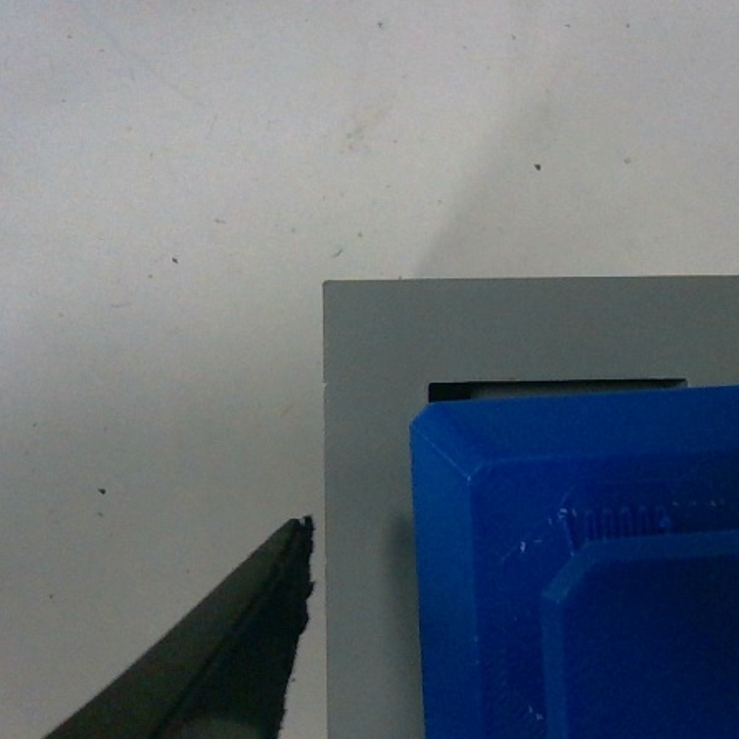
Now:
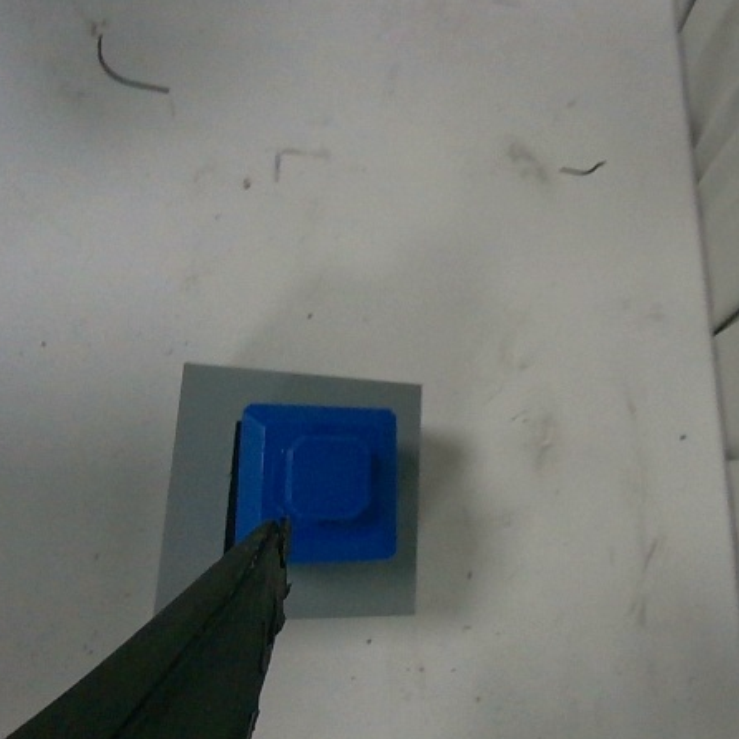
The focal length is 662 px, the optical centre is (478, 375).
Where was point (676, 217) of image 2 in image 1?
out of view
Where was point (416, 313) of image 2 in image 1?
[714, 138]
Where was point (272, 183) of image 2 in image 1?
out of view
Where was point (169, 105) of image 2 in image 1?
out of view
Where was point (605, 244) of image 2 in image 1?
out of view
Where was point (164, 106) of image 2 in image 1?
out of view
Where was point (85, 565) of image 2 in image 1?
hidden
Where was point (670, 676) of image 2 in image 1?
out of view
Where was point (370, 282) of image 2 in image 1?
[631, 95]
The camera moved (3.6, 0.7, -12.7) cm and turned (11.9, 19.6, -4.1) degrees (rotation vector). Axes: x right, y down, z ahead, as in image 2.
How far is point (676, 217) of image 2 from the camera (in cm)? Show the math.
In image 1: out of view, so can't triangulate
Depth by eye ~ 45.0 cm
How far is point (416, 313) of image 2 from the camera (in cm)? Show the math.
In image 1: (714, 138)
Lens distortion: small
Without the rotation = (714, 138) rotated by (-11.9, -19.6, 4.1) degrees = (482, 302)
Parallax in x = 482 - 416 = 66 px
Pixels from centre = 482 - 478 = 4 px
Depth = (focal length * move right - pixels from centre * move ahead) / parallax = (662 * 3.6 - 4 * (-12.7)) / 66 = (2383.2 - (-50.8)) / 66 = 2434 / 66 = 36.9 cm
